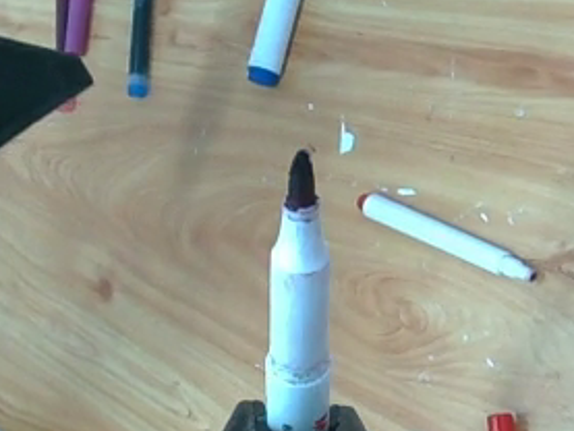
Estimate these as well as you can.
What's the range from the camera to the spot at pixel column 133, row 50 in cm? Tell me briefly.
The depth is 46.2 centimetres.

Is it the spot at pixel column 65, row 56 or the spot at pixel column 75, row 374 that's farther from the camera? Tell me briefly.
The spot at pixel column 75, row 374, I'd say.

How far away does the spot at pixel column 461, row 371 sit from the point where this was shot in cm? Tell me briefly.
The spot at pixel column 461, row 371 sits about 29.4 centimetres away.

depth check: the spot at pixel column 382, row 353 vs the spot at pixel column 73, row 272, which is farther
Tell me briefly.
Farther: the spot at pixel column 73, row 272

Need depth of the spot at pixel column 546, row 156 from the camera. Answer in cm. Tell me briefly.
It's roughly 29.1 centimetres from the lens.

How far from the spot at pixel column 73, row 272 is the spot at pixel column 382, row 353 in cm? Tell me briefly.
The distance is about 22.4 centimetres.

